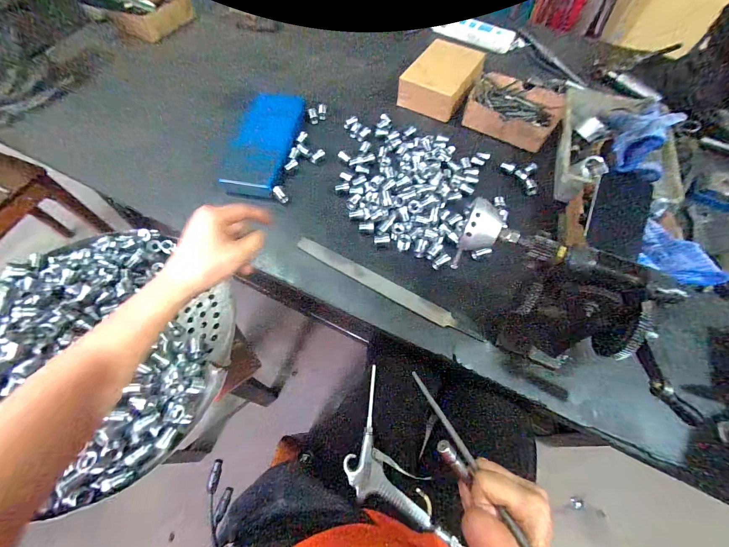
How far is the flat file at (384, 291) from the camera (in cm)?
45.4
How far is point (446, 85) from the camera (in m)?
0.611
